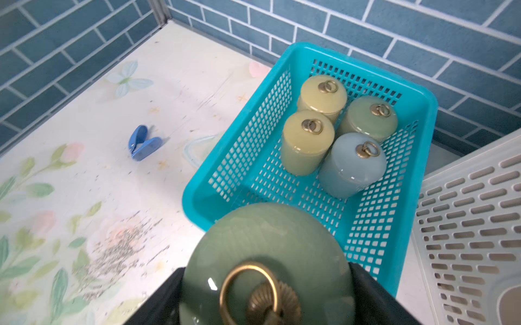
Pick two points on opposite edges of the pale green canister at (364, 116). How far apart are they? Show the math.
True size ~ 8.4 cm
Edges: (345, 114), (397, 122)
Apparent size = sqrt((397 - 345)**2 + (122 - 114)**2) = 53 px
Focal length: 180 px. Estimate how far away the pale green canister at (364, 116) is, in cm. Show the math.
Distance from the camera = focal length * true size / apparent size = 180 * 8.4 / 53 = 28.5 cm
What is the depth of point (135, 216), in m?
0.327
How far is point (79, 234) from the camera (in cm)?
31.3
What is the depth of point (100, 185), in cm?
34.8
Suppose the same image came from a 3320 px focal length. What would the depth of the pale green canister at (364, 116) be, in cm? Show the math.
Distance from the camera = focal length * true size / apparent size = 3320 * 8.4 / 53 = 526.2 cm
